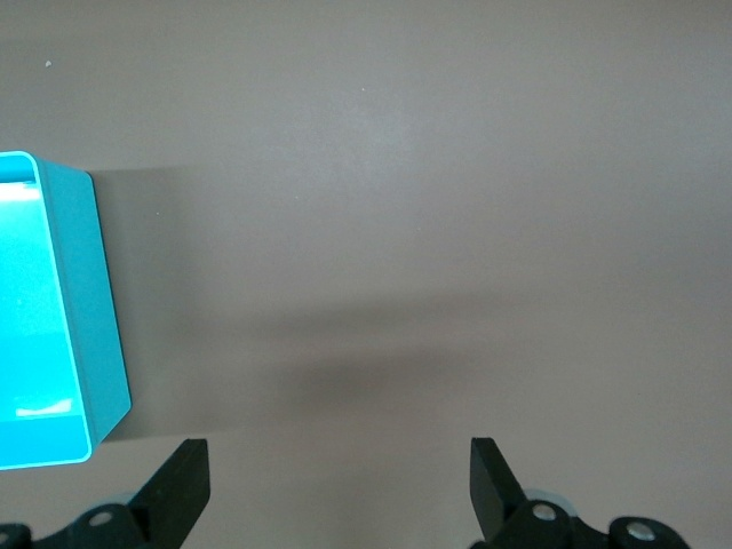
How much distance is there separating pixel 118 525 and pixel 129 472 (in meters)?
0.580

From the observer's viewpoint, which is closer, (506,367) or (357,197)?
(357,197)

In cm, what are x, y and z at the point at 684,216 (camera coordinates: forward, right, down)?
(53.7, 38.5, -7.7)

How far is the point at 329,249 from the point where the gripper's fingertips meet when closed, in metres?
0.387

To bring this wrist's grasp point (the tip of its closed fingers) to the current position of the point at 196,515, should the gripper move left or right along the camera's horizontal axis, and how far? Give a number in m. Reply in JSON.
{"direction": "left", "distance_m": 0.044}

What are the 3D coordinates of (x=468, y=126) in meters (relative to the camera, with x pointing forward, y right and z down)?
(0.517, 0.115, -0.179)

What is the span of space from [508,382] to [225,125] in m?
0.468

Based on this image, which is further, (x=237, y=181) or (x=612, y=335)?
(x=612, y=335)

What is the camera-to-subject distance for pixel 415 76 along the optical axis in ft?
1.664

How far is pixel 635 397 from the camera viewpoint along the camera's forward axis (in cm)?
57.3

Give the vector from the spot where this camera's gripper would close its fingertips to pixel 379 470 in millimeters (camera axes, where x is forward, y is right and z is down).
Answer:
(420, 23, 191)

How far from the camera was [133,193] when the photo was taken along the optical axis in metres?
0.523

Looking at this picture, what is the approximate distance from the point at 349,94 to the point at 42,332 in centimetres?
47.5

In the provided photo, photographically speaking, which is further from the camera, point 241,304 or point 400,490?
point 400,490

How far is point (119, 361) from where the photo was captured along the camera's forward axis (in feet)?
1.773

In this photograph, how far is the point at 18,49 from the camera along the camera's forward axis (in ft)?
1.628

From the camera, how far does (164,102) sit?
1.664 ft

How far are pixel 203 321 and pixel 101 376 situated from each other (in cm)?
12.3

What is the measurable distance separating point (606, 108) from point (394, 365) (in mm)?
399

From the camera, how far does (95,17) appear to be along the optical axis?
1.615ft

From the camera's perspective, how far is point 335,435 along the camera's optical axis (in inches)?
22.66

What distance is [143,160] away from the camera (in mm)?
517

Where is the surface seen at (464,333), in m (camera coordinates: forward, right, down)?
(0.556, 0.120, 0.068)

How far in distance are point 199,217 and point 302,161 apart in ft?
0.461

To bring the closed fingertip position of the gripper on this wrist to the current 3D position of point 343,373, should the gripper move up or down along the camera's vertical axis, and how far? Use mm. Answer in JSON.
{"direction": "down", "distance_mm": 57}
